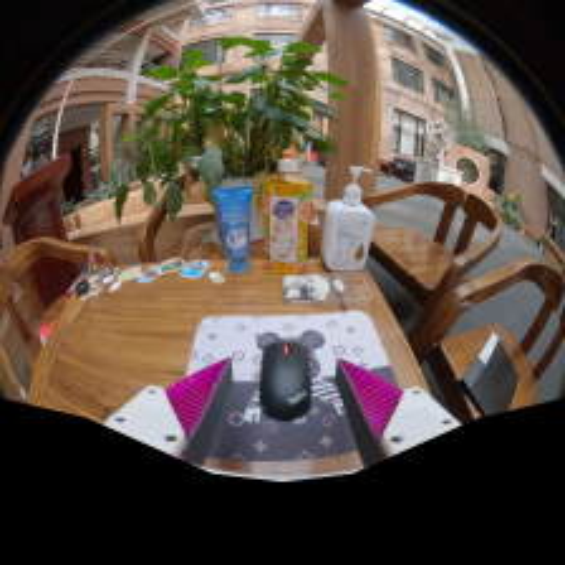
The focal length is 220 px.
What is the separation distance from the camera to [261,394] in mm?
205

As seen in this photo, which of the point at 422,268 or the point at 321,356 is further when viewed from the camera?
the point at 422,268

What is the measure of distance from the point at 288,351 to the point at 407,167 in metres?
6.832

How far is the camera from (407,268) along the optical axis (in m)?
0.751

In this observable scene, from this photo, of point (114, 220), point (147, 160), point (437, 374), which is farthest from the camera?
point (114, 220)

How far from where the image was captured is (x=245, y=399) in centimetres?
21.6

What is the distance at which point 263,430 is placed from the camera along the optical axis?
0.188m

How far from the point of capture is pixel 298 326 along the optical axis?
0.308m

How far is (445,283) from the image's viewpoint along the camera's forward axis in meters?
0.558

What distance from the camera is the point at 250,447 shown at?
17.0cm

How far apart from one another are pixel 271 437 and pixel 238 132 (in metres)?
0.920

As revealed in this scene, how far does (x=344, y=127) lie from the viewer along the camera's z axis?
43.61 inches

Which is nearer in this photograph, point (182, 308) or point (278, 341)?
point (278, 341)

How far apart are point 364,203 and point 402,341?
0.904 metres

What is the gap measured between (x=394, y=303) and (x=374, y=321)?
101.1cm

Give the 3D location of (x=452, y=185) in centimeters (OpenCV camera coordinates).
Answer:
(94.1, -53.4, 84.6)

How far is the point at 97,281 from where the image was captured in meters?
0.384

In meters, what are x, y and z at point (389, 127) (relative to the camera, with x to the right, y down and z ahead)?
(3.088, -4.465, 4.595)

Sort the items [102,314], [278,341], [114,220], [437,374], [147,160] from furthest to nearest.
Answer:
[114,220] > [147,160] > [437,374] > [102,314] > [278,341]

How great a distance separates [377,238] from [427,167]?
195.46 inches

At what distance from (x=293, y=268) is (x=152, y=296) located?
271 millimetres

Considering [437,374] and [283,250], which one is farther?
[437,374]

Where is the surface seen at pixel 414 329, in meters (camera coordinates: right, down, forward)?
(0.463, 0.166, 0.662)
